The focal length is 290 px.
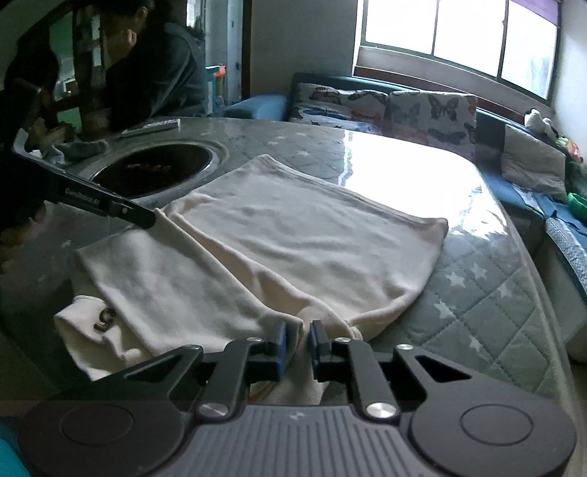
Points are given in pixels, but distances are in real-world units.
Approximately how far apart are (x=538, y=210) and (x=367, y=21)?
7.185 feet

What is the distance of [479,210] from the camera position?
0.370m

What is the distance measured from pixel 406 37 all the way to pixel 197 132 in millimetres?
2532

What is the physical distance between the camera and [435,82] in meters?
2.063

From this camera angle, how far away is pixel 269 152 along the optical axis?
19.38 inches

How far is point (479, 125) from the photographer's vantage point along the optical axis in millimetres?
1577

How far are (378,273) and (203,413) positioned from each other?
0.721 feet

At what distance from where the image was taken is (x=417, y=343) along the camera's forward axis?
196 millimetres

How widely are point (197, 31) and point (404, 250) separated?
3.264ft

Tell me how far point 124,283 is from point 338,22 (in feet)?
7.019

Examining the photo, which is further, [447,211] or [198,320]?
[447,211]

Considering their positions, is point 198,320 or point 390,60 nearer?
point 198,320

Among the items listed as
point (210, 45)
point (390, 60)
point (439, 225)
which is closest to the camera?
point (439, 225)

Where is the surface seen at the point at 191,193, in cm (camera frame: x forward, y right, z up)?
(33.2, -12.4, 5.6)

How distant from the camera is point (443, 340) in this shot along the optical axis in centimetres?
19.7

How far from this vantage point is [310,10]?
5.148 feet

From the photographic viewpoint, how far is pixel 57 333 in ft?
0.574

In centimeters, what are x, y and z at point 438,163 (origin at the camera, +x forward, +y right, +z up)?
(51.8, 29.5, 15.8)

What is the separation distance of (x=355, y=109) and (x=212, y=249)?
68.66 inches

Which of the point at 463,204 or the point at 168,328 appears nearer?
the point at 168,328

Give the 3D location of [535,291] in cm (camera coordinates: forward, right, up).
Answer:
(23.5, 27.6, -5.5)

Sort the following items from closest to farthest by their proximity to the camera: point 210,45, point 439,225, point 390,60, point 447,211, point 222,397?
1. point 222,397
2. point 439,225
3. point 447,211
4. point 390,60
5. point 210,45

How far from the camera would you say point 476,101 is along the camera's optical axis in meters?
1.465
